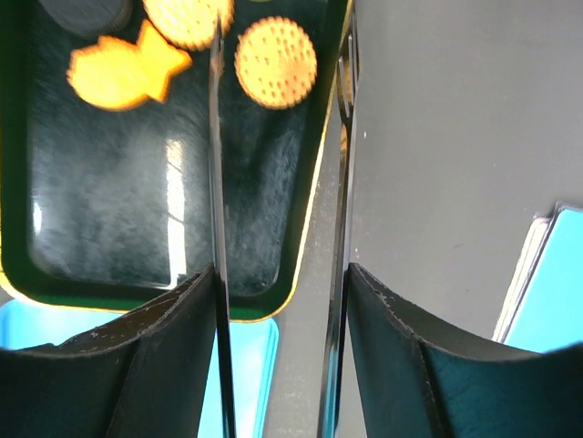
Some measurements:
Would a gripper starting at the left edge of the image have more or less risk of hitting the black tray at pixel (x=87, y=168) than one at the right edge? more
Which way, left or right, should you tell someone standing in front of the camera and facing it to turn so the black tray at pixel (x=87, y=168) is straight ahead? right
